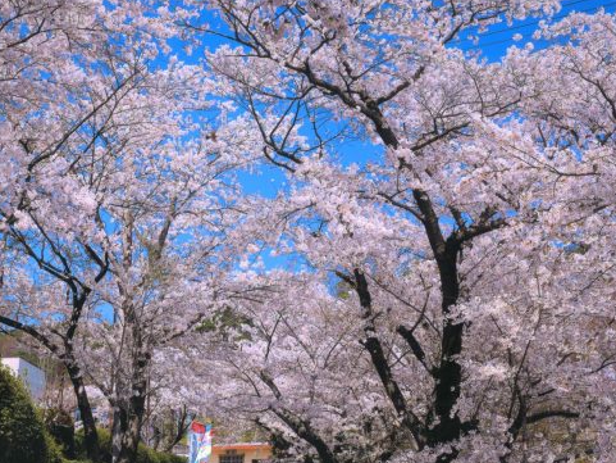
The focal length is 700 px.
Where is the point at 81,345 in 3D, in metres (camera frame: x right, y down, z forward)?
(-3.19, 1.60, 9.73)

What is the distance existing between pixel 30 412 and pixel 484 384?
14.8 ft

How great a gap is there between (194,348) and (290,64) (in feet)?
17.6

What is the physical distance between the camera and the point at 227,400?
1109cm

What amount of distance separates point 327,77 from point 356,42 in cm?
96

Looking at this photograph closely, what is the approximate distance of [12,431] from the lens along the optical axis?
230 inches

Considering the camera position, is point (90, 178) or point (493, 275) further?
point (90, 178)

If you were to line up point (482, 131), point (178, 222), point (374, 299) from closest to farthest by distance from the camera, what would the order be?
point (482, 131), point (374, 299), point (178, 222)

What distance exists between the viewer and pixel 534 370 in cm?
683

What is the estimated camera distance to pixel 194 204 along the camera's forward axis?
37.0ft

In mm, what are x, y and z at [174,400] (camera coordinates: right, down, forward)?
(-2944, 3735, 15357)

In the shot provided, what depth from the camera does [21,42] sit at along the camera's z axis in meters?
6.90

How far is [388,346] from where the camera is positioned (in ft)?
29.4

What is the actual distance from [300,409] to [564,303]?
539cm

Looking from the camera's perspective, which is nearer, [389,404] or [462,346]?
[462,346]

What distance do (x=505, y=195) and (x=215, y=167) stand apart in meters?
6.05

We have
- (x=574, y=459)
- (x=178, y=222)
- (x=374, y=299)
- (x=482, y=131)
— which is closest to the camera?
(x=482, y=131)

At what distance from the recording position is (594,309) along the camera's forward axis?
6007 mm

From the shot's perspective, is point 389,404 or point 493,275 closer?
point 493,275

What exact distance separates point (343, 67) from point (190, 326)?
15.2 feet

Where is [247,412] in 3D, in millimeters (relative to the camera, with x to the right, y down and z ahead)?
(-924, 2768, 10704)

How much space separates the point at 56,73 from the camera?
27.4ft

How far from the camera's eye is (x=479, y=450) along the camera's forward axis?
21.9 ft
